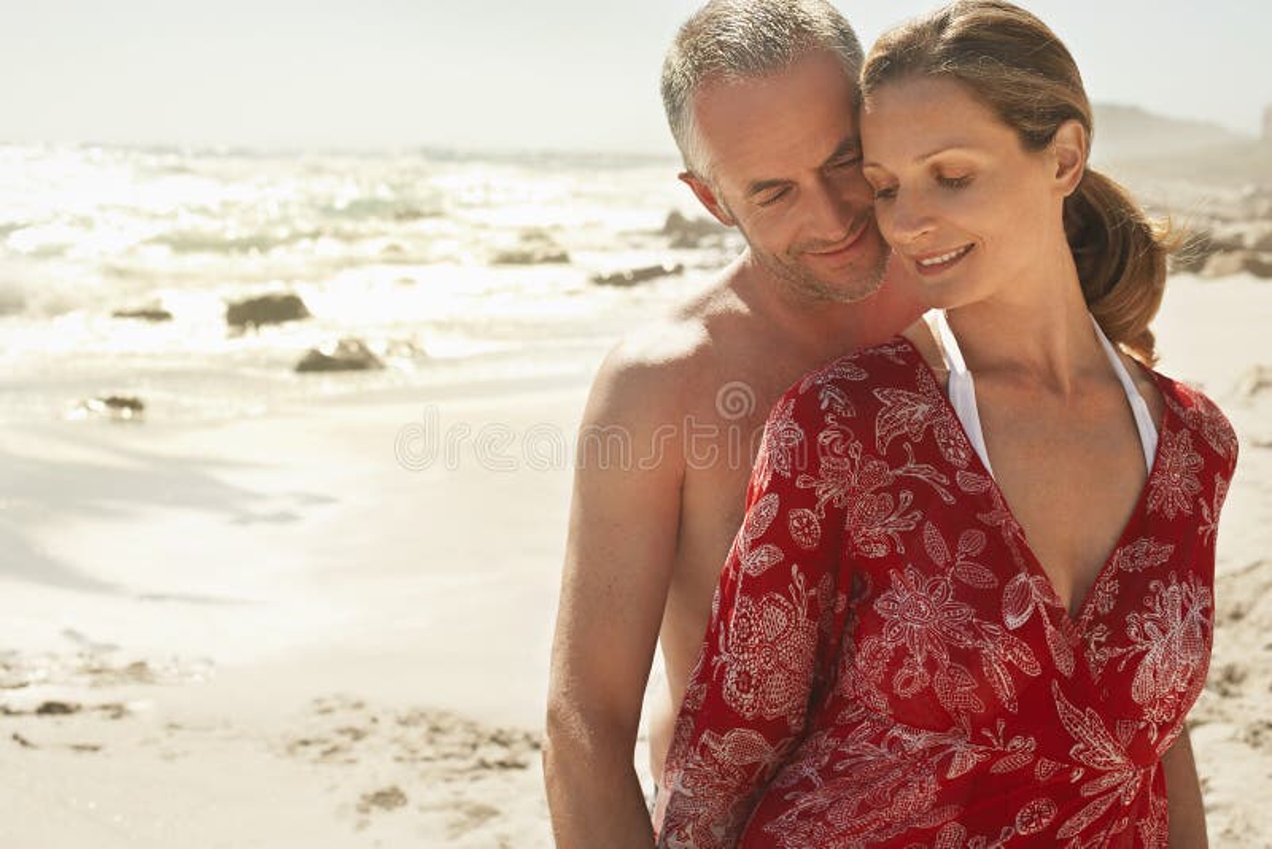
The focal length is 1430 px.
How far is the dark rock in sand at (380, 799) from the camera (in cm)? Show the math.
Edge pixels: (358, 805), (406, 795)
Actual size ≈ 13.3 cm
Size in pixels = √((406 − 358)² + (805 − 795)²) = 49 px
Distance = focal length × actual size ÷ size in pixels = 1430 × 13.3 ÷ 49 = 388.1 cm
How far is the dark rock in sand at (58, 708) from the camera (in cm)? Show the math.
Edge pixels: (36, 708), (81, 708)
Actual size ≈ 13.7 cm
Size in pixels = 81 − 36 = 45 px
Distance = focal length × actual size ÷ size in pixels = 1430 × 13.7 ÷ 45 = 435.4 cm
